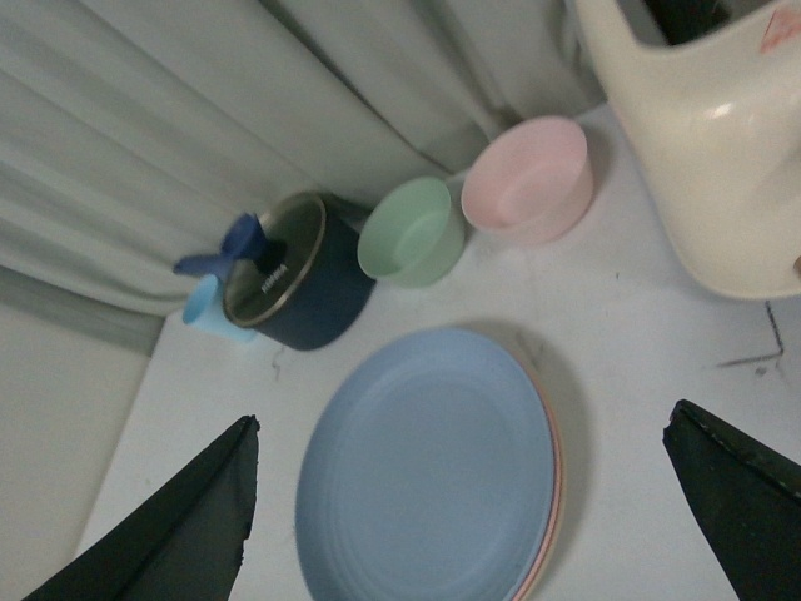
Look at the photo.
The range from the camera to the blue plate at 426,462 is 39.6 cm.
The gripper's vertical error to the blue plate at 426,462, expressed in its own frame, is 23.6 cm down.
